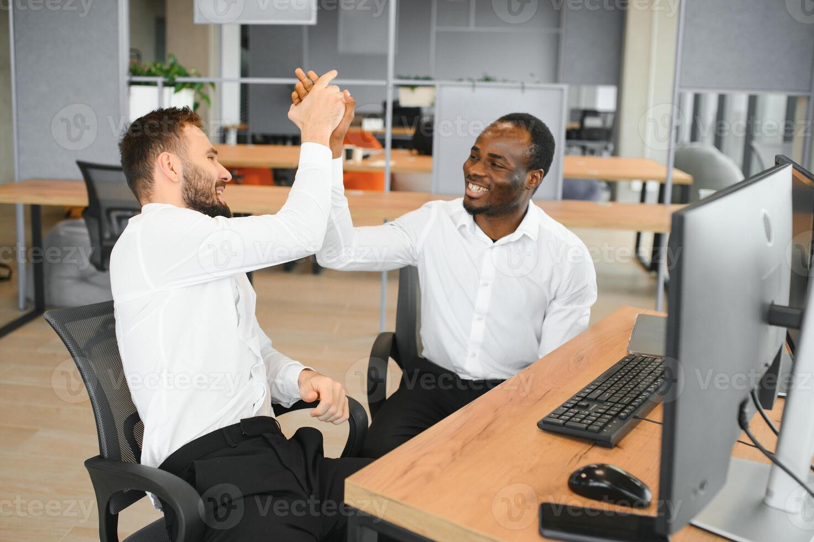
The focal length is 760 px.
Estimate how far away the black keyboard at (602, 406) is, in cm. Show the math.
Endpoints: (564, 436), (664, 360)
Actual span ≈ 20.8 cm
Span in the image = √((664 − 564)² + (436 − 360)²) = 126 px
Depth = focal length × actual span ÷ span in the image = 760 × 20.8 ÷ 126 = 125.5 cm
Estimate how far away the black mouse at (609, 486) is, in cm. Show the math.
Endpoints: (567, 479), (651, 495)
Actual span ≈ 11.0 cm
Span in the image = √((651 − 567)² + (495 − 479)²) = 86 px
Depth = focal length × actual span ÷ span in the image = 760 × 11.0 ÷ 86 = 97.2 cm
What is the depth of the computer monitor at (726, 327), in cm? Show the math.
Endpoints: (789, 166), (665, 533)
Actual span ≈ 38.5 cm
Span in the image = √((789 − 665)² + (533 − 166)²) = 387 px
Depth = focal length × actual span ÷ span in the image = 760 × 38.5 ÷ 387 = 75.6 cm
